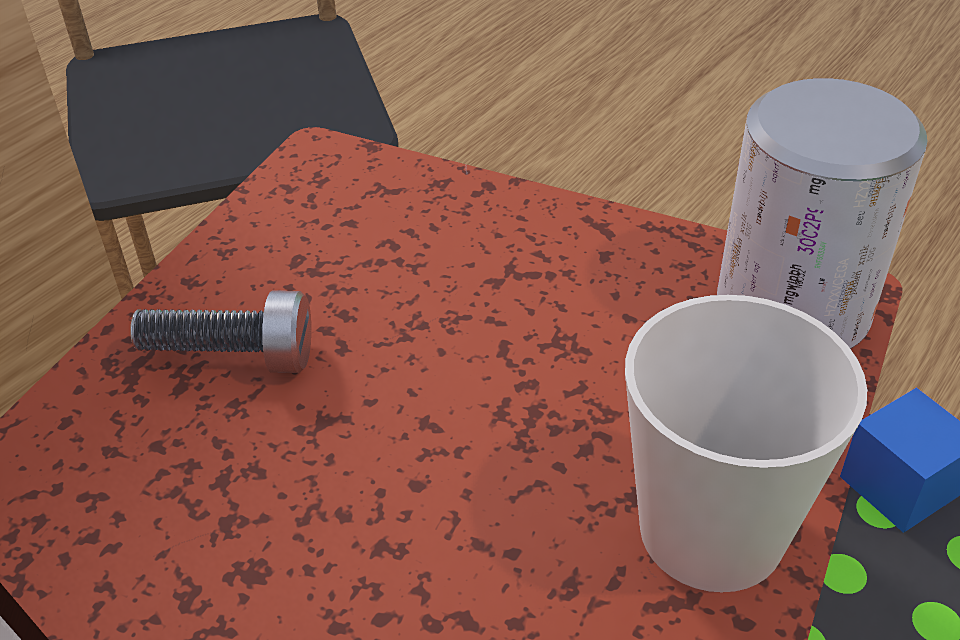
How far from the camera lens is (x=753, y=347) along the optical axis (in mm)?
416

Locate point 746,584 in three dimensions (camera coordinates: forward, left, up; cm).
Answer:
(41.8, -10.2, -10.1)

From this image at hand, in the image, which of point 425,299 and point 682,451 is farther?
point 425,299

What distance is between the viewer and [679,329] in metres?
0.41

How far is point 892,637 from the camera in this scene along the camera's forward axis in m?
0.41

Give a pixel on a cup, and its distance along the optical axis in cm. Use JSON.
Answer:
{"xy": [737, 408], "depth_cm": 43.4}

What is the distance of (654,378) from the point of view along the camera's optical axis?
412 millimetres

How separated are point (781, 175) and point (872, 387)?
0.12 metres

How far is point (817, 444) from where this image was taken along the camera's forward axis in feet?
1.33

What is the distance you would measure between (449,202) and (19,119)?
379 mm

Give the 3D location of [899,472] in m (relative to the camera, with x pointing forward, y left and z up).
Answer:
(0.426, -0.164, -0.060)

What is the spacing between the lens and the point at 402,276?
559mm

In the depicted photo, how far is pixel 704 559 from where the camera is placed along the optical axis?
0.40 metres

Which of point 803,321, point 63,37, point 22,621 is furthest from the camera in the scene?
point 63,37

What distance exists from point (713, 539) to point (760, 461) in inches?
2.03

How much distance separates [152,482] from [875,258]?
32.5 cm

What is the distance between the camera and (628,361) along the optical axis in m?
0.38

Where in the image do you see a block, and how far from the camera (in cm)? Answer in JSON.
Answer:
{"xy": [906, 459], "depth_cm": 42.2}
